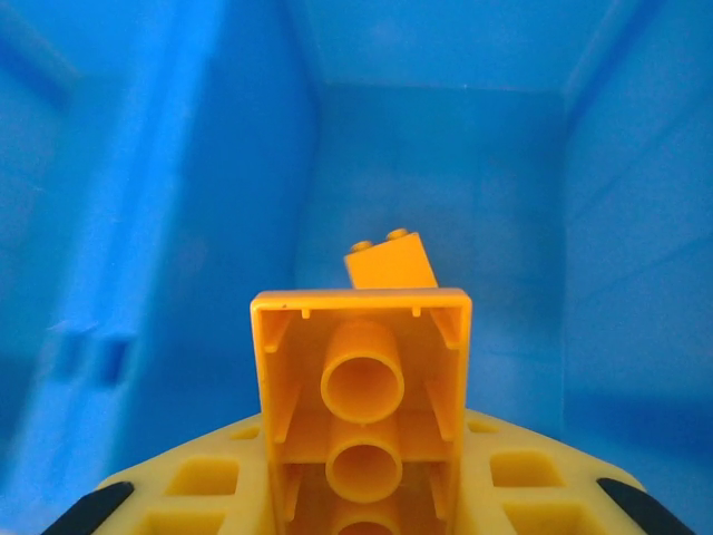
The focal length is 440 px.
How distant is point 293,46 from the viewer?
0.180 m

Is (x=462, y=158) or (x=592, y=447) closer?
(x=592, y=447)

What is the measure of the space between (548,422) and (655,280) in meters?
0.079

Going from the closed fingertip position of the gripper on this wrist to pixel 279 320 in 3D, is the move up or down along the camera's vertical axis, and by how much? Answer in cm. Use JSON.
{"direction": "up", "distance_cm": 2.8}

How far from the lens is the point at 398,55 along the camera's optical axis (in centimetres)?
20.7

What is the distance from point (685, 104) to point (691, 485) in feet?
0.347

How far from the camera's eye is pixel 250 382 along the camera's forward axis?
167mm

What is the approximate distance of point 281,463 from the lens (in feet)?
0.224

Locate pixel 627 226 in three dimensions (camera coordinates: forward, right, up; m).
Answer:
(0.152, 0.095, 0.015)

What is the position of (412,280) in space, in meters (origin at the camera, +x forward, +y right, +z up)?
(0.168, 0.021, -0.005)

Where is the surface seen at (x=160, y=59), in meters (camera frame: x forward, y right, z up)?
(0.116, -0.053, 0.056)

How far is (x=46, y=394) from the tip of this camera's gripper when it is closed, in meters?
0.071

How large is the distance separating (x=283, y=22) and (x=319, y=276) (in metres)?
0.108

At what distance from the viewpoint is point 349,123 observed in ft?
0.754

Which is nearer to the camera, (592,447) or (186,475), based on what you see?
(186,475)

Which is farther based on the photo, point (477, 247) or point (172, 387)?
point (477, 247)

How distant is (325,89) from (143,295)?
0.551 ft

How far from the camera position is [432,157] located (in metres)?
0.220

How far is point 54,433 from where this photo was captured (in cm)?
9.3

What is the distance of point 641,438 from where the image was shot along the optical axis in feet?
0.433

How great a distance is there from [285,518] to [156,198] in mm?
78

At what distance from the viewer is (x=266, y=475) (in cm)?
6.6

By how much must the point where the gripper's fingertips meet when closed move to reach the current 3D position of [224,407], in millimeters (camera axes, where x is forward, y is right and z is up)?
(52, -46, -11)

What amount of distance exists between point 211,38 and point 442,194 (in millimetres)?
130

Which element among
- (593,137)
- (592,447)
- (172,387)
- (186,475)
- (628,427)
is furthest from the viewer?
(593,137)

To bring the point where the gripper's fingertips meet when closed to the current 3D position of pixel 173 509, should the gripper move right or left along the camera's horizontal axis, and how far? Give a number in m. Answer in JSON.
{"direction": "left", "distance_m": 0.026}

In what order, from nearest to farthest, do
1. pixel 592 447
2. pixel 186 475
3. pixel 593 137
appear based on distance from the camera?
pixel 186 475 → pixel 592 447 → pixel 593 137
